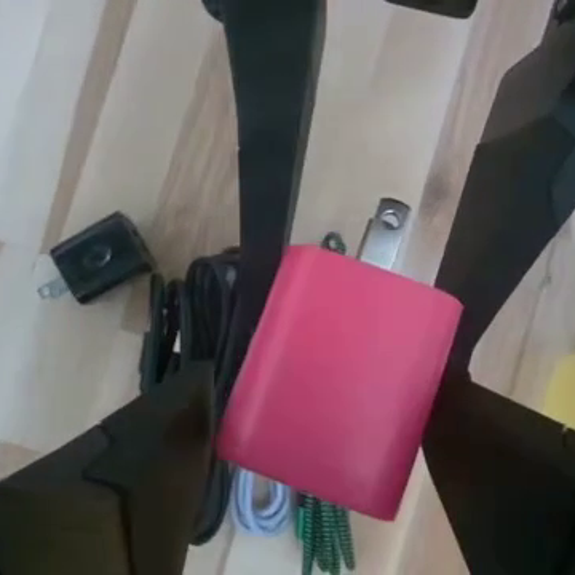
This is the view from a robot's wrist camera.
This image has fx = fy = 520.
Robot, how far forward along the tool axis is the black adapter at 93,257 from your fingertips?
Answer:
around 137 mm
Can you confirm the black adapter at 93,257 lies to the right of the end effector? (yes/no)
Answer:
no
